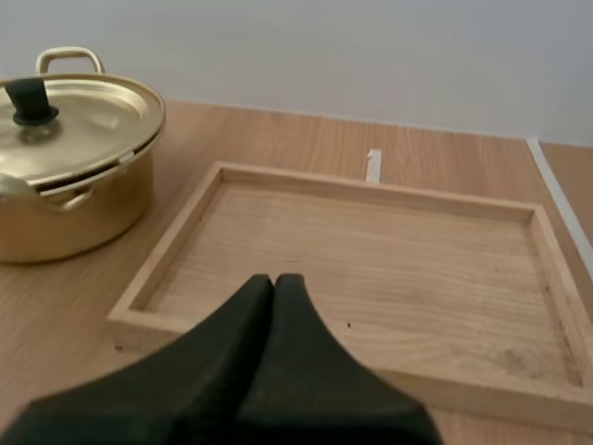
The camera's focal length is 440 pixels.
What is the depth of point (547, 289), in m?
0.286
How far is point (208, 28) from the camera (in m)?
0.455
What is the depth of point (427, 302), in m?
0.273
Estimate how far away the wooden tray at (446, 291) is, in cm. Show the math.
Actual size ≈ 26.0 cm
Edge pixels: (152, 252), (590, 323)
Size in the image = √((590 − 152)² + (323 − 252)²) = 444 px
Depth = focal length × actual size / size in the image = 440 × 26.0 / 444 = 25.8 cm
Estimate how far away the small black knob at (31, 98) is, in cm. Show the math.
Actual size ≈ 3.0 cm
Edge pixels: (26, 79), (38, 124)
Size in the image = √((38 − 26)² + (124 − 79)²) = 47 px
Depth = focal length × actual size / size in the image = 440 × 3.0 / 47 = 28.1 cm
